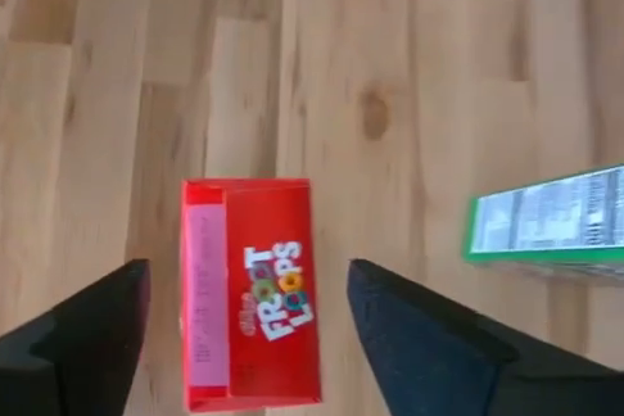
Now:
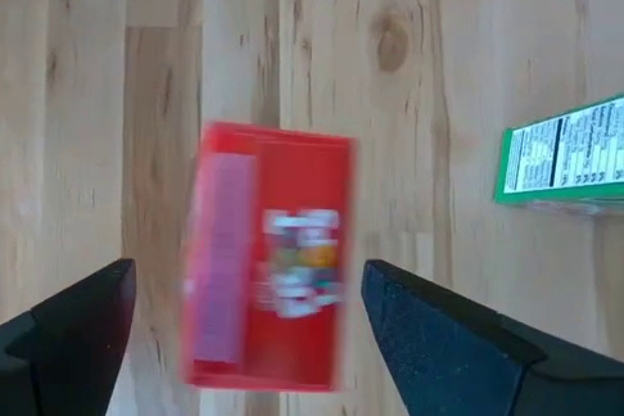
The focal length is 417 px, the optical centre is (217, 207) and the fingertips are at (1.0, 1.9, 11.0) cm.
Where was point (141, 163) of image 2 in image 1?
[147, 204]
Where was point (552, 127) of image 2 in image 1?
[511, 198]
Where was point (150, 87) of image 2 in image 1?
[160, 138]
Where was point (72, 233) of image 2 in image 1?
[76, 264]
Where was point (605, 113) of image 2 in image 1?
[554, 190]
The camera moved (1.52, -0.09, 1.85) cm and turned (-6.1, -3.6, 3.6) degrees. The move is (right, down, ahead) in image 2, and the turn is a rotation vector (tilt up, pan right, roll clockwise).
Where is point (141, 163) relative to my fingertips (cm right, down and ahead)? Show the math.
In image 1: (147, 204)
Lens distortion: small
With the camera's turn undone = (147, 204) rotated by (6.1, 3.6, -3.6) degrees = (172, 163)
Disparity in x = 172 − 141 = 31 px
Pixels from centre = 172 − 217 = -45 px
Depth = (focal length × move right − pixels from centre × move ahead) / disparity = (417 × 1.52 − (-45) × 1.85) / 31 = (633.84 − (-83.25)) / 31 = 717.09 / 31 = 23.1 cm
Right of the camera = (x − centre x) × depth / focal length = (141 − 217) × 23.1 / 417 = -4.2 cm
Down from the camera = (y − centre y) × depth / focal length = (163 − 207) × 23.1 / 417 = -2.4 cm
Offset = (right, down, depth) − fingertips = (-4.2, -2.4, 23.1) − (1.0, 1.9, 11.0) = (-5.2, -4.3, 12.1) cm
If I closed now, would that point be between the fingertips? no
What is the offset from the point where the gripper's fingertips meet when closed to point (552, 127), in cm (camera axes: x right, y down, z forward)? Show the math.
In image 1: (511, 198)
Lens distortion: small
With the camera's turn undone = (511, 198) rotated by (6.1, 3.6, -3.6) degrees = (553, 131)
Disparity in y = 131 − 127 = 4 px, too small to triangulate
Depth by eye ≈ 20.3 cm
Right of the camera ≈ 16.6 cm
Down from the camera ≈ -3.9 cm
Offset = (right, down, depth) − fingertips = (16.6, -3.9, 20.3) − (1.0, 1.9, 11.0) = (15.6, -5.8, 9.3) cm
If I closed now, would that point be between the fingertips? no
